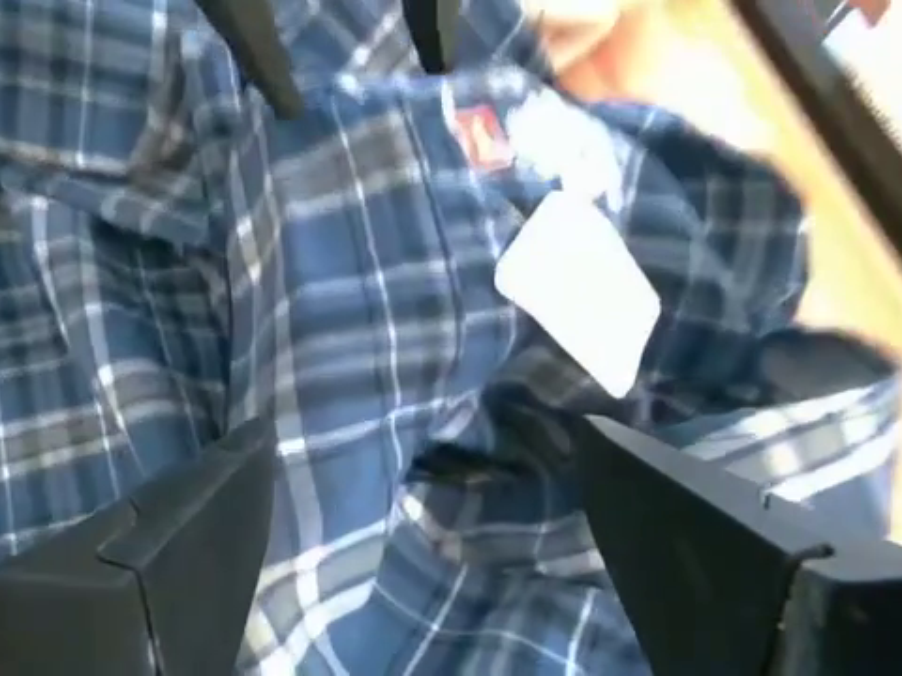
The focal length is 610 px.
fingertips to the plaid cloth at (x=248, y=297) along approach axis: 2.1 in
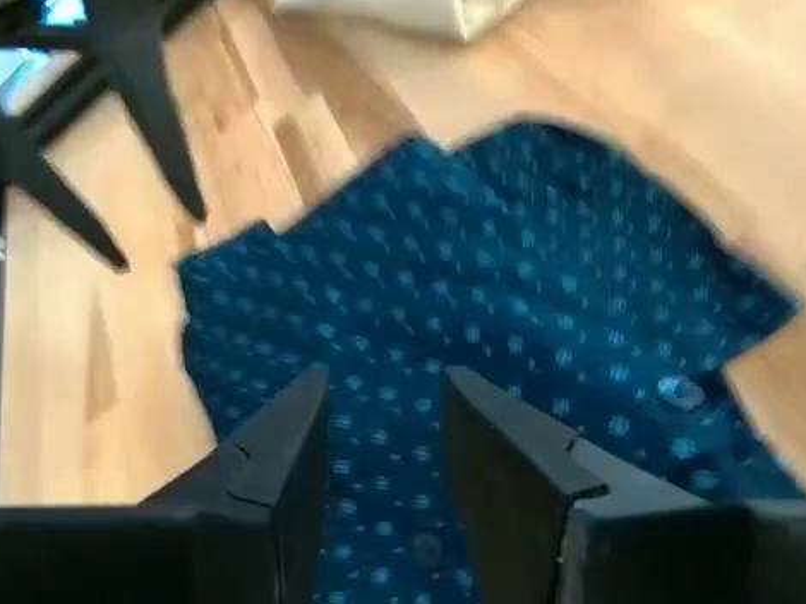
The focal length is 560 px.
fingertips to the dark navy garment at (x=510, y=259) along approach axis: 5.9 in
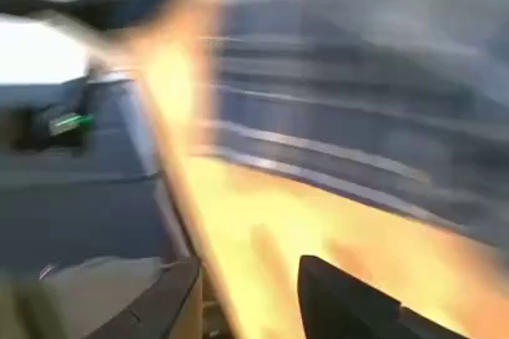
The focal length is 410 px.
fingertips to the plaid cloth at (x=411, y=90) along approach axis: 3.9 in
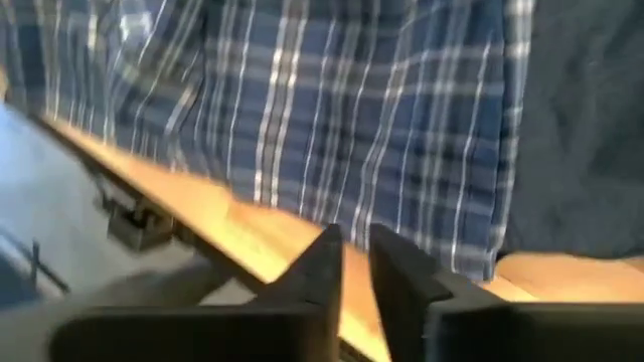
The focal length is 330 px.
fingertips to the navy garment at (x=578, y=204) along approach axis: 3.0 in
